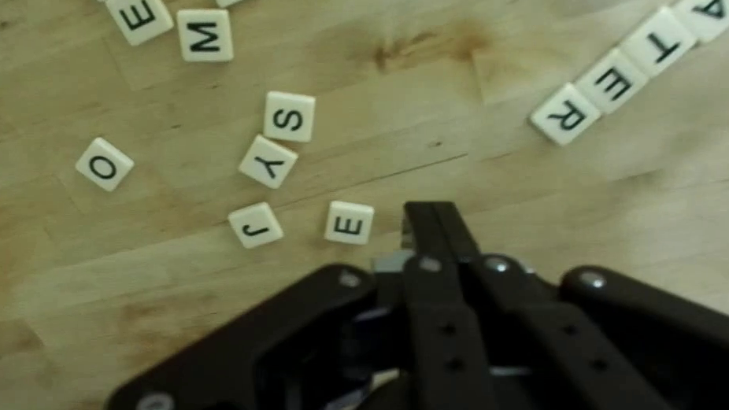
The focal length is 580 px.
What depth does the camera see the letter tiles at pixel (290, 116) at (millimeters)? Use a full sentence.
Judging by eye, the letter tiles at pixel (290, 116) are 225mm from the camera.

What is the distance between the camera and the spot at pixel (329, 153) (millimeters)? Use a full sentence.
The distance between the lens and the spot at pixel (329, 153) is 236mm.

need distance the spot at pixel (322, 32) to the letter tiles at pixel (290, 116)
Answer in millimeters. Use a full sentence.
Measured in 3D, the distance from the spot at pixel (322, 32) to the letter tiles at pixel (290, 116) is 35mm.

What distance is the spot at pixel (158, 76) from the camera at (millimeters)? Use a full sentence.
The distance from the camera to the spot at pixel (158, 76) is 219mm.

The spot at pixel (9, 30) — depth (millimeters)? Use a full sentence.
The spot at pixel (9, 30) has a depth from the camera of 210mm.

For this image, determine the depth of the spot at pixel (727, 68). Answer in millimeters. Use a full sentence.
Relative to the camera, the spot at pixel (727, 68) sits at a depth of 215mm.

